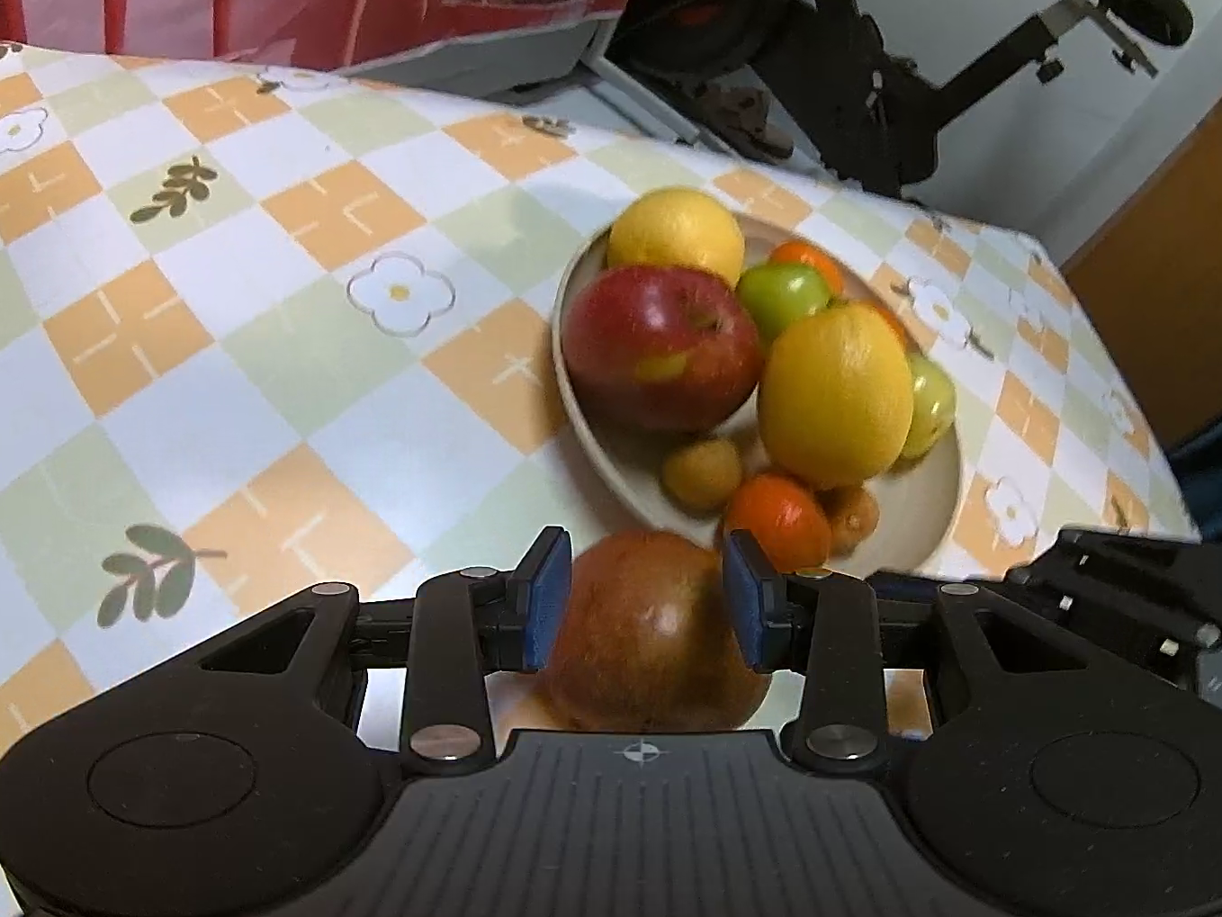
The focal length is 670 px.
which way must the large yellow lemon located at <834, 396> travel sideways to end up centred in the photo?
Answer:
left
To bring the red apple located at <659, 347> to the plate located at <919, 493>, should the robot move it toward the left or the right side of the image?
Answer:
right
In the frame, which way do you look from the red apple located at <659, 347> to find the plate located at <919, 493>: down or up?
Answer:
down
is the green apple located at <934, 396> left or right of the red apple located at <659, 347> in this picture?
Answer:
right
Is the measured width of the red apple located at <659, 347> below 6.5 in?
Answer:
Yes
